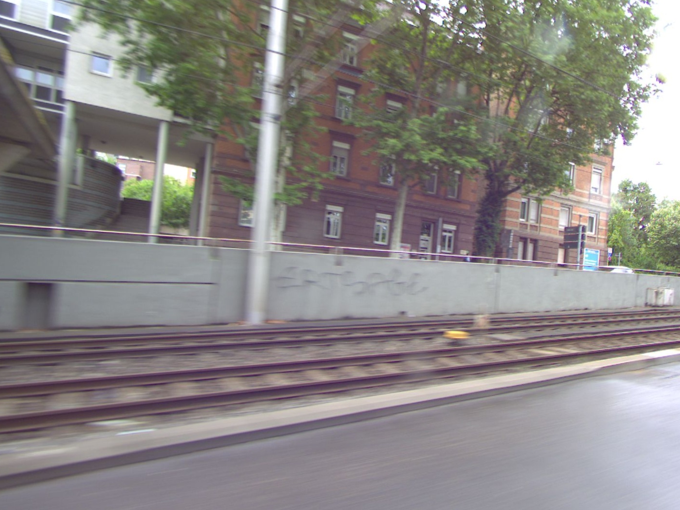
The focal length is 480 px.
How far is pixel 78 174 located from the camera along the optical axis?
27179 mm

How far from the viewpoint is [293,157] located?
24051 millimetres

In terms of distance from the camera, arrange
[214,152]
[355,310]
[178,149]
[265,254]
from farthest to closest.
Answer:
[178,149]
[214,152]
[355,310]
[265,254]

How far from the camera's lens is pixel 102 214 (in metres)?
29.1

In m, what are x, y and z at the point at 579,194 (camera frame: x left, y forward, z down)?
(-19.86, 38.08, -4.85)

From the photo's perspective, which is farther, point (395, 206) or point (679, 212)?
point (679, 212)

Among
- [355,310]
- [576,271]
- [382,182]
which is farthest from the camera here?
[382,182]

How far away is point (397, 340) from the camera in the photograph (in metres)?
9.68

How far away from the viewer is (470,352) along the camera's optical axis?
29.7ft

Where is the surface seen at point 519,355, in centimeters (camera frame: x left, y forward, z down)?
(-312, 804, 168)

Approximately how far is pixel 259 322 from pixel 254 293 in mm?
776

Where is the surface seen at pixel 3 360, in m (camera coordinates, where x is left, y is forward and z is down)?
(4.89, 7.39, 1.49)

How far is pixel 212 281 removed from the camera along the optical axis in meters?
12.0

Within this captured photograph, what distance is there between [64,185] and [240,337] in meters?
21.2

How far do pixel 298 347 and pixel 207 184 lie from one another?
856 inches

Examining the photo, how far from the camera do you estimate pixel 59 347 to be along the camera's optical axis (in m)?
8.95

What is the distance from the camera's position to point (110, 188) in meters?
29.7

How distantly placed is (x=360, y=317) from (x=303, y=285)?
179 centimetres

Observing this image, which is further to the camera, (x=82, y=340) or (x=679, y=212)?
(x=679, y=212)

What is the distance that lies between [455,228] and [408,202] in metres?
4.25

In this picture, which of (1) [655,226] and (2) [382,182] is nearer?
(2) [382,182]

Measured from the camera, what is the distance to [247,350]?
860 centimetres

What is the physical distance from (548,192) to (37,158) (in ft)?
110
